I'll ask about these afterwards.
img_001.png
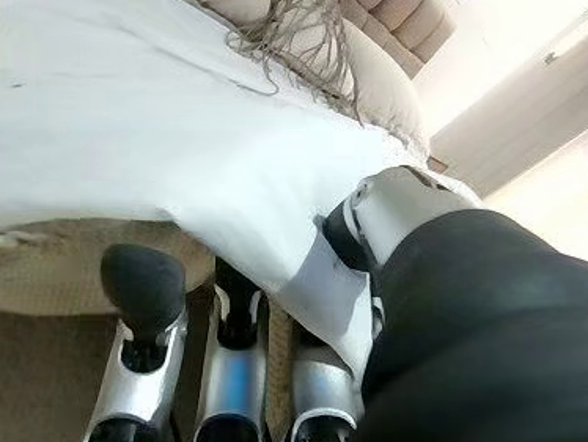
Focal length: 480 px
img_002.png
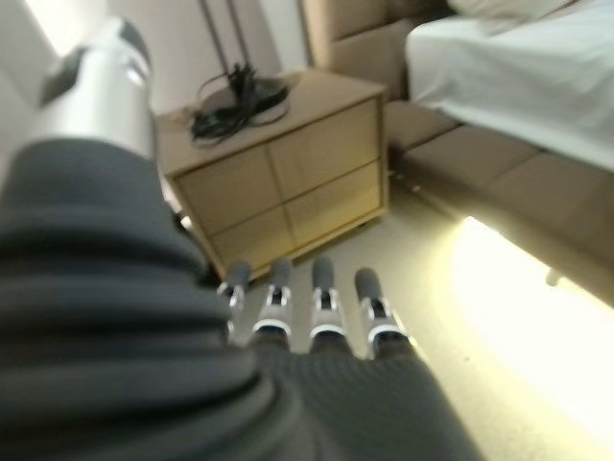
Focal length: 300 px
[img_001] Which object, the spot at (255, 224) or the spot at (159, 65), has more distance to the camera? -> The spot at (159, 65).
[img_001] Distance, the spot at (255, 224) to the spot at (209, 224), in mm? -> Roughly 10 mm.
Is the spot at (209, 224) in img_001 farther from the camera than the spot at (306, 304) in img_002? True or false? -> False.
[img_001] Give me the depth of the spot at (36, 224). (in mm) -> Roughly 94 mm.
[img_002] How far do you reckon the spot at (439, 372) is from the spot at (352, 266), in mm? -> Roughly 254 mm.
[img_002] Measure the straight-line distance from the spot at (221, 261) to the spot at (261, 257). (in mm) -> Roughly 89 mm.
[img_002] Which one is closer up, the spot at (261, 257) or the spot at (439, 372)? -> The spot at (439, 372).
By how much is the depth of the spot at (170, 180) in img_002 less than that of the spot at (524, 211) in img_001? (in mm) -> 2518 mm.
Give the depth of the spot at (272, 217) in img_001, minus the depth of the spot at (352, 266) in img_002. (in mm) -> -593 mm.
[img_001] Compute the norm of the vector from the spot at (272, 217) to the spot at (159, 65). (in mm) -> Roughly 720 mm.
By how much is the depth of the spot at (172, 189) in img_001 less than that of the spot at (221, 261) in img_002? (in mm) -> 522 mm.
